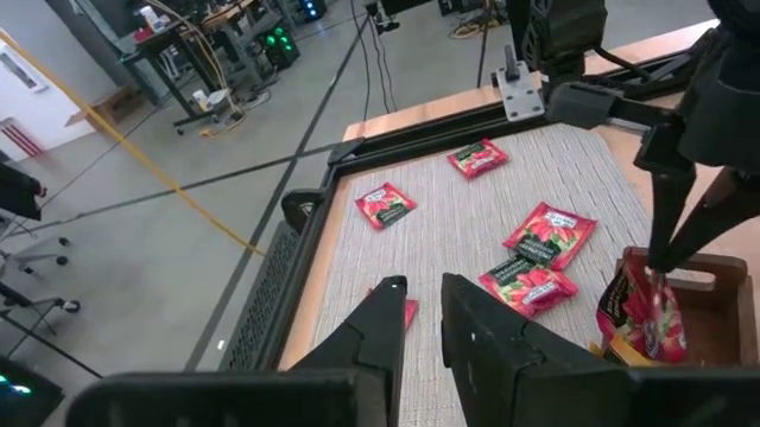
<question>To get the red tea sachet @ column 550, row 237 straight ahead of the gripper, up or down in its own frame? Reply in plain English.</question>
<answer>For pointing at the red tea sachet @ column 550, row 237, the required vertical shift in the gripper's frame is down.</answer>
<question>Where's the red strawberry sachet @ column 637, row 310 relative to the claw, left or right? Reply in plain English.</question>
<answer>That's right.</answer>
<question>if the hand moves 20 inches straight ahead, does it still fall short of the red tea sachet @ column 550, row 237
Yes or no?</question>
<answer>no</answer>
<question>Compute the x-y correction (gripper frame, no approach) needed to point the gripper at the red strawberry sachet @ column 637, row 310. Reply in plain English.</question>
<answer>Shift 6.5 inches to the right and 3.7 inches down.</answer>
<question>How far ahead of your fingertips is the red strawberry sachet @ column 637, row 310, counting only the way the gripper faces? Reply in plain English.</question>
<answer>Approximately 5.1 inches.</answer>
